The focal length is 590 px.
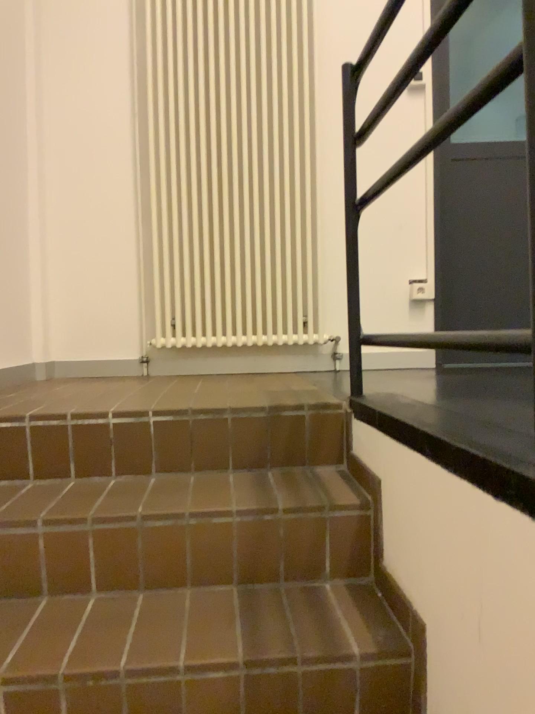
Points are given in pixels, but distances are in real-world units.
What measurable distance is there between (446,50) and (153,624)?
2.72m

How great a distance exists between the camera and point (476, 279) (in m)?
2.78

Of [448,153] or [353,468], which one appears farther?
[448,153]

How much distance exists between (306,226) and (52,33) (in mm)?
1470

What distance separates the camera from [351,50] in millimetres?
2656

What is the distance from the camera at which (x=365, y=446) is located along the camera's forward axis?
1495 mm

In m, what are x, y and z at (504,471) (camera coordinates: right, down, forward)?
(0.31, 0.16, 0.76)

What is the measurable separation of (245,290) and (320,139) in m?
0.75

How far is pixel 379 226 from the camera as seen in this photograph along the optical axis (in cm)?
269

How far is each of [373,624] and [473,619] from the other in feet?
1.20

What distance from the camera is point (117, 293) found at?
2768mm

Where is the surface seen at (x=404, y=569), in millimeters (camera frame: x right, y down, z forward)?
(268, 428, 1152)

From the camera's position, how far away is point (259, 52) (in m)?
2.62

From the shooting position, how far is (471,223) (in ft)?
9.12

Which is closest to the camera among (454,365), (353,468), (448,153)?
(353,468)

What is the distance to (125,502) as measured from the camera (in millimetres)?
1363

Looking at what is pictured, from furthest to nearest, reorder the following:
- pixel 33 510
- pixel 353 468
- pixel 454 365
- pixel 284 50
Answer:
pixel 284 50 → pixel 454 365 → pixel 353 468 → pixel 33 510

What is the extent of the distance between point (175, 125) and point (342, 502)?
77.4 inches

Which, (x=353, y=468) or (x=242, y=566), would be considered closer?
(x=242, y=566)

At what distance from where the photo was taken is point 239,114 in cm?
263

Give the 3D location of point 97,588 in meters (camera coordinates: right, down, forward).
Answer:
(-0.37, 0.53, 1.31)

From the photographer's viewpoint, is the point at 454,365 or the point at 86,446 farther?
the point at 454,365

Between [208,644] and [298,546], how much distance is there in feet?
1.07
